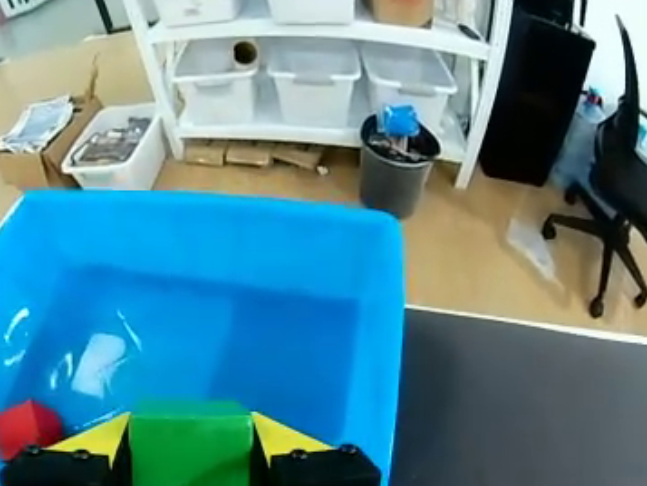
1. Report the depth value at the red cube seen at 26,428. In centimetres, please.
13.5
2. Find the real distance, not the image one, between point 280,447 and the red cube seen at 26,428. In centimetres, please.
15.3
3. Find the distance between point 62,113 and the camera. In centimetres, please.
123.5
